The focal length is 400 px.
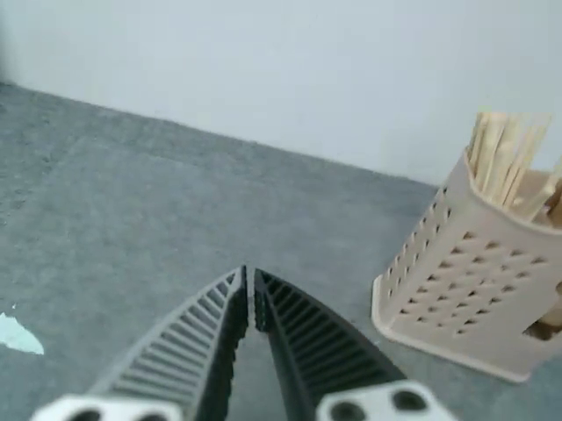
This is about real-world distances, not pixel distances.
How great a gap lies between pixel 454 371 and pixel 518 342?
57mm

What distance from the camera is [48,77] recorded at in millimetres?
460

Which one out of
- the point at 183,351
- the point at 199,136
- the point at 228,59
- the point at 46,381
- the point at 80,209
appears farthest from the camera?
the point at 199,136

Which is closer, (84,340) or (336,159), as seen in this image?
(84,340)

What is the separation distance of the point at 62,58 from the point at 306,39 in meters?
0.273

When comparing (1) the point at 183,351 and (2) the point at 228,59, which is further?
(2) the point at 228,59

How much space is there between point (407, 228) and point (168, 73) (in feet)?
1.091

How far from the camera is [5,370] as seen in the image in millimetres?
250

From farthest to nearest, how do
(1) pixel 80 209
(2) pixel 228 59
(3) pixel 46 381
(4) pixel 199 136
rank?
(4) pixel 199 136 → (2) pixel 228 59 → (1) pixel 80 209 → (3) pixel 46 381

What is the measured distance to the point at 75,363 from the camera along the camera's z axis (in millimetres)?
265

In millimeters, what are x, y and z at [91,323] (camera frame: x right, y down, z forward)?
(-136, 81, 288)

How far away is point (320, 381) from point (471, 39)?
0.466m

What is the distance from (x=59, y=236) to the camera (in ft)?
1.111

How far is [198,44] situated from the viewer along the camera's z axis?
17.24 inches

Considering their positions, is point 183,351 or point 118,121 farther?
point 118,121

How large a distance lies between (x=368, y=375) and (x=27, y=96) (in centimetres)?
53.8

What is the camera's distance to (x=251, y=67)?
1.495 ft

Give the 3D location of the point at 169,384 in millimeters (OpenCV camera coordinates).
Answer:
(-22, 35, 81)

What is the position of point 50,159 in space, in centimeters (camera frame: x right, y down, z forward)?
(-23.5, -5.3, 40.8)

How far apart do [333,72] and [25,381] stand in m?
0.406

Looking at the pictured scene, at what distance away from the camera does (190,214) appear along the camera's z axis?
399 mm

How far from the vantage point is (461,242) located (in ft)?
0.877

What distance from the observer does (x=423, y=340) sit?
337 mm
